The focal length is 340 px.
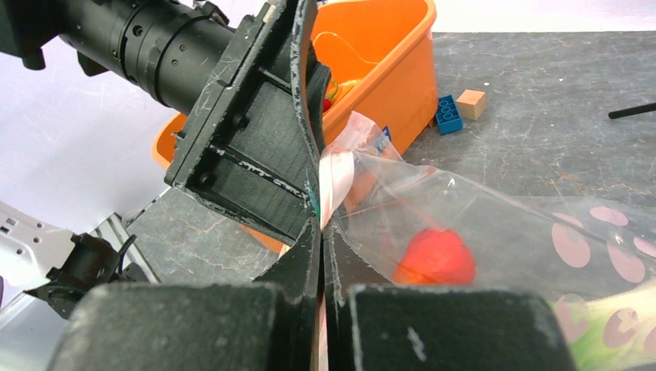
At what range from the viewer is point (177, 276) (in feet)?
1.681

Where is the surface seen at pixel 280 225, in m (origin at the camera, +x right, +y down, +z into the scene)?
(-0.021, 0.018, 0.154)

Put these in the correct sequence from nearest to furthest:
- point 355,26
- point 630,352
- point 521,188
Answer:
point 630,352
point 521,188
point 355,26

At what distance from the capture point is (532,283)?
300mm

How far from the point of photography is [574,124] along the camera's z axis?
1.353 ft

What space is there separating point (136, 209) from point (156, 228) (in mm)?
172

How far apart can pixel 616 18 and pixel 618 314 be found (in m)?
0.472

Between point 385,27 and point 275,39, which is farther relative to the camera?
point 385,27

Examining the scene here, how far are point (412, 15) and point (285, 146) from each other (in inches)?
15.23

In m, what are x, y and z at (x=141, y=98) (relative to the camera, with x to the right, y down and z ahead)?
(-0.382, -0.182, 0.685)

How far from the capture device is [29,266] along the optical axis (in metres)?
0.356

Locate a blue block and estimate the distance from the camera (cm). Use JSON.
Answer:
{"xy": [449, 114], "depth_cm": 48.2}

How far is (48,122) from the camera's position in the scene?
600 millimetres

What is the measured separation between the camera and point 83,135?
25.28 inches

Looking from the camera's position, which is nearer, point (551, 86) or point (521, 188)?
point (521, 188)

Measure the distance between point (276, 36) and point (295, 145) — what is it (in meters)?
0.046

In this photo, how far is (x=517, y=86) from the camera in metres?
0.496

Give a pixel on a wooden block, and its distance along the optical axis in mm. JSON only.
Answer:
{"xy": [469, 102], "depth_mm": 470}

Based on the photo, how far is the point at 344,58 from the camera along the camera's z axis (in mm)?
607
